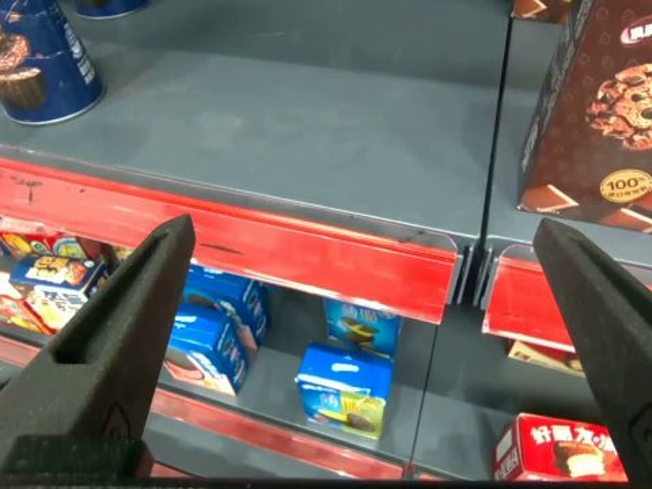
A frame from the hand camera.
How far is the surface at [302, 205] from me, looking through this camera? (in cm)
Roughly 23.8 cm from the viewpoint.

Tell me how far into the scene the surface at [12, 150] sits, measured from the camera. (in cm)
It's roughly 29.2 cm from the lens.

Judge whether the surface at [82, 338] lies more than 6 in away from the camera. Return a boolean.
False

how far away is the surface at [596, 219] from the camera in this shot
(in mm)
Roughly 211 mm.

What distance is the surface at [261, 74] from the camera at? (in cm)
Estimated at 33.0 cm.

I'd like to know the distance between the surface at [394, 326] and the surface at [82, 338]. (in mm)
Approximately 495 mm.

